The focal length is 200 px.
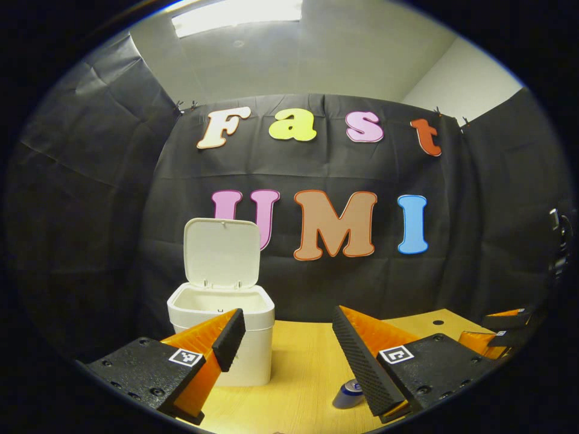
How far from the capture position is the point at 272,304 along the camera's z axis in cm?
33.1

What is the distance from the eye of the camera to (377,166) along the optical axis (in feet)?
2.359

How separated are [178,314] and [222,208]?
1.895ft

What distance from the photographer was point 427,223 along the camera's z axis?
2.157ft

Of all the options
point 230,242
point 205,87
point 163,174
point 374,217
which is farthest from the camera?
point 205,87

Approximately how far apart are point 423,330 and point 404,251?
419 mm

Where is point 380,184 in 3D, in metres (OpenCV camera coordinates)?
(0.374, -0.153, 0.707)

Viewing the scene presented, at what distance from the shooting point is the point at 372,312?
0.676m

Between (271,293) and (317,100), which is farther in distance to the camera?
(317,100)

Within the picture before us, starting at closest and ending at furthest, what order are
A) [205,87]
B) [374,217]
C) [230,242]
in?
[230,242]
[374,217]
[205,87]

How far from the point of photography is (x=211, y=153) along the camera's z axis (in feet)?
2.705

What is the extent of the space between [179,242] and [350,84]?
2.203m

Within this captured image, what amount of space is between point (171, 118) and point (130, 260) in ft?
3.119

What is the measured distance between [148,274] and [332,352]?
94.4 centimetres

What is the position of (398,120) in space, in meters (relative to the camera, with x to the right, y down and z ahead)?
(0.552, -0.555, 0.726)

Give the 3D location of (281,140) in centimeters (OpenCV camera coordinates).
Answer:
(-3.6, -39.5, 80.6)

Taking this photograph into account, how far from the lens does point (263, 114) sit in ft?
2.789

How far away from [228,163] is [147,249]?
65.3 centimetres

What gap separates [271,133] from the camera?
32.32 inches

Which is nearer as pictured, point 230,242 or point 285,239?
point 230,242

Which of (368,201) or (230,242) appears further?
(368,201)

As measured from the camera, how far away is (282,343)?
1.674 ft

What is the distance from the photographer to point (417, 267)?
2.124 ft
